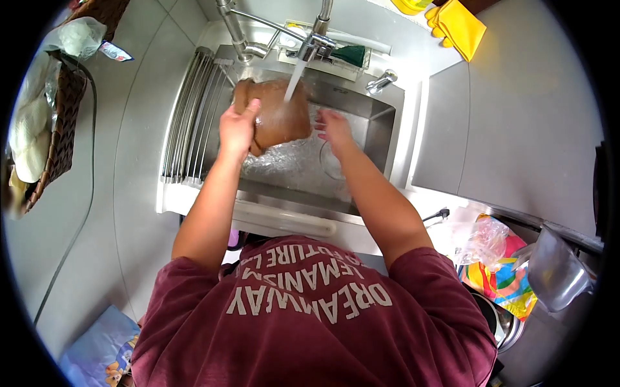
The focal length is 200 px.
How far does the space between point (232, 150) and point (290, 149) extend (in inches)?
16.01

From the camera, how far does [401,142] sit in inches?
20.81

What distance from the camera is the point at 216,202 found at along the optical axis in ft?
0.974

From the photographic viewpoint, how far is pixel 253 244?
1.713 ft

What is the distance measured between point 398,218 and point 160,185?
1.873 feet

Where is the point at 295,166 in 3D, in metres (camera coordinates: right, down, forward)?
(-0.040, -0.089, 0.705)

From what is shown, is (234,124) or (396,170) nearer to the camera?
(234,124)

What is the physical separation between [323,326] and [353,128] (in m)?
0.680

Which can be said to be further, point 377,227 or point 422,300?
point 377,227

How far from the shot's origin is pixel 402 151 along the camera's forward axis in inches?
20.95

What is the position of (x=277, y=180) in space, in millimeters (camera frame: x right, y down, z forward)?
(-104, -40, 707)

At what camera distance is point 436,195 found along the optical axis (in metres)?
0.626

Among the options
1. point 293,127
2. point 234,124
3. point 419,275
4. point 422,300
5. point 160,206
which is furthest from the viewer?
point 160,206

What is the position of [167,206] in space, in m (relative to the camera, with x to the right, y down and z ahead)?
(-0.420, 0.043, 0.496)

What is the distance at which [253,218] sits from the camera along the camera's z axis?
0.520 m

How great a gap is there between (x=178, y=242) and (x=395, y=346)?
332 mm

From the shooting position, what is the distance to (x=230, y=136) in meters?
0.306

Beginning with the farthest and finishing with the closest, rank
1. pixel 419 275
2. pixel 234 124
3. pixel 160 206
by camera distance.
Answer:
1. pixel 160 206
2. pixel 234 124
3. pixel 419 275

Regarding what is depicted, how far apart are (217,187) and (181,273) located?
150 mm

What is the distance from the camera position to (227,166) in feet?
1.003

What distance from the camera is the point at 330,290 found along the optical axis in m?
0.235

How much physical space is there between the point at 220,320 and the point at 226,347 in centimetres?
3.5

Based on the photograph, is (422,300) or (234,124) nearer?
(422,300)
